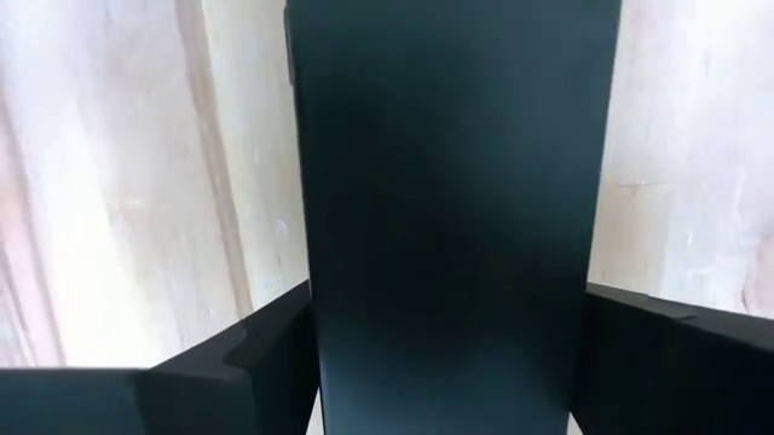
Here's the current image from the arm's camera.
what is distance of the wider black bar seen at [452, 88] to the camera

roughly 61 mm

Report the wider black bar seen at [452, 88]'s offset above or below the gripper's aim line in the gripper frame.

54 mm up

